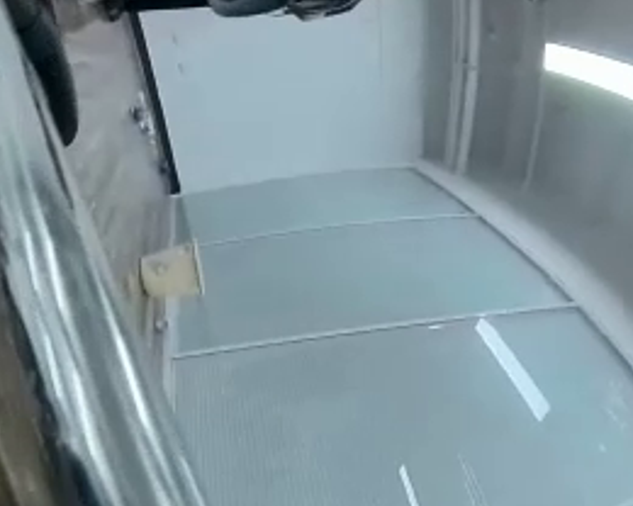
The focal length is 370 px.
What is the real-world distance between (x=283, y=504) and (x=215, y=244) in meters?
1.932

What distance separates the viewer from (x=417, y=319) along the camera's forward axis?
2.010m

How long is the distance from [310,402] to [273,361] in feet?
0.950

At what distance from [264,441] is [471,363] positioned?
104.8 cm

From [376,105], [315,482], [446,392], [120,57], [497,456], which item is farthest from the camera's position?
[376,105]

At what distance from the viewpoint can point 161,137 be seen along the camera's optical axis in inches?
132.33

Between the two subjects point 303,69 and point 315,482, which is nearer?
point 315,482

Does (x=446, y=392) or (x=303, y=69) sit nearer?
(x=446, y=392)

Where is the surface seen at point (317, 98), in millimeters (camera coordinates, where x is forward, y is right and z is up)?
(3662, 63, 1424)

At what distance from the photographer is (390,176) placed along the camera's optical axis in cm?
387.7

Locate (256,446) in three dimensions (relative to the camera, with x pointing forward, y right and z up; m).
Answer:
(1.275, -0.191, -0.723)

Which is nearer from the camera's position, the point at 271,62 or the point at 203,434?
the point at 203,434

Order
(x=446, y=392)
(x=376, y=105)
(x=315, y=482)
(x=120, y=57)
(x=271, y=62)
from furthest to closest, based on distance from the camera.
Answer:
(x=376, y=105) → (x=271, y=62) → (x=120, y=57) → (x=446, y=392) → (x=315, y=482)

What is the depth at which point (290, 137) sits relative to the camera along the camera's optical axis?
12.275ft

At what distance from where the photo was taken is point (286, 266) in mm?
2407

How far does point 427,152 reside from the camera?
4256 mm

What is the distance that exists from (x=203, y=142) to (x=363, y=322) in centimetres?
243.4

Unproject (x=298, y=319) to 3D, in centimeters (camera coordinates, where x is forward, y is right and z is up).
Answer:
(195.1, -8.6, -33.9)

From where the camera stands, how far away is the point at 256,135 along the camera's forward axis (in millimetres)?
3637

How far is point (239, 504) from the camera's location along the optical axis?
1.056 metres

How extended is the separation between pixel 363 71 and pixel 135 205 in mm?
2797

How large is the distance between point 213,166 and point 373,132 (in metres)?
1.589

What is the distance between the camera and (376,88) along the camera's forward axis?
379.1cm
